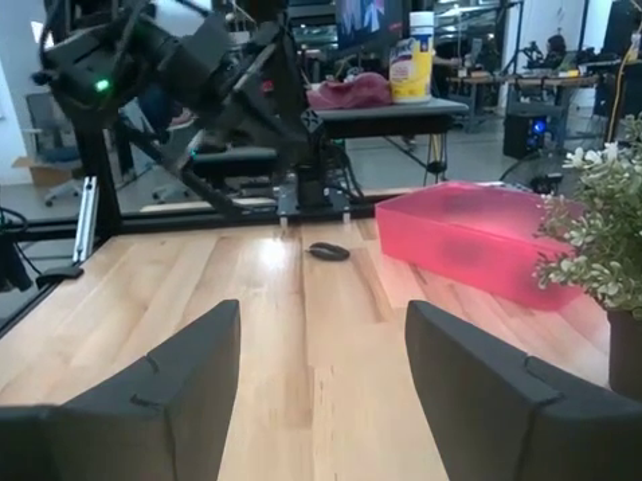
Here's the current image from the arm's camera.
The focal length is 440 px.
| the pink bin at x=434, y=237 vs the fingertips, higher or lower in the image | higher |
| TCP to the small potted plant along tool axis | 12 cm |
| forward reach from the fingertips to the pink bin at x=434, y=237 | 39 cm |
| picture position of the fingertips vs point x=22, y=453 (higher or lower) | higher |
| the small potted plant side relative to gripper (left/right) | right |
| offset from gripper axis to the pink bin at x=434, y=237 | 17 cm to the right, then 12 cm down |
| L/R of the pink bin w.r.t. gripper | right |
